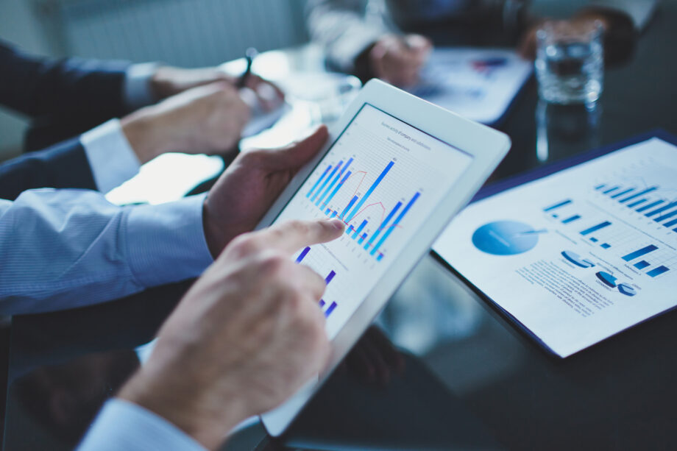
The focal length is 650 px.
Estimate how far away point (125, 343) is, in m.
0.50
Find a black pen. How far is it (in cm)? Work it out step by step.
Location: (249, 62)
Edges: (240, 87), (253, 47)
Size in the image = sqrt((253 - 240)^2 + (87 - 47)^2) = 42 px
True size ≈ 5.3 cm
Distance = focal length * true size / size in the image = 650 * 5.3 / 42 = 82.0 cm
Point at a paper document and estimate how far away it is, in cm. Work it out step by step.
Location: (473, 81)
Edges: (408, 90), (527, 78)
Size in the image = sqrt((527 - 408)^2 + (90 - 78)^2) = 120 px
True size ≈ 14.3 cm
Distance = focal length * true size / size in the image = 650 * 14.3 / 120 = 77.5 cm
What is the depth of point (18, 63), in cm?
93.7
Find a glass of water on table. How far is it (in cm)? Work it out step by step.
Location: (570, 62)
Edges: (569, 104), (570, 21)
Size in the image = sqrt((570 - 569)^2 + (104 - 21)^2) = 83 px
True size ≈ 9.0 cm
Distance = focal length * true size / size in the image = 650 * 9.0 / 83 = 70.5 cm
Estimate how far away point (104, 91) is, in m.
0.89
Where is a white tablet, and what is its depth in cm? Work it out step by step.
Location: (381, 207)
Edges: (266, 427), (431, 104)
Size in the image = sqrt((431 - 266)^2 + (427 - 104)^2) = 363 px
True size ≈ 25.9 cm
Distance = focal length * true size / size in the image = 650 * 25.9 / 363 = 46.4 cm
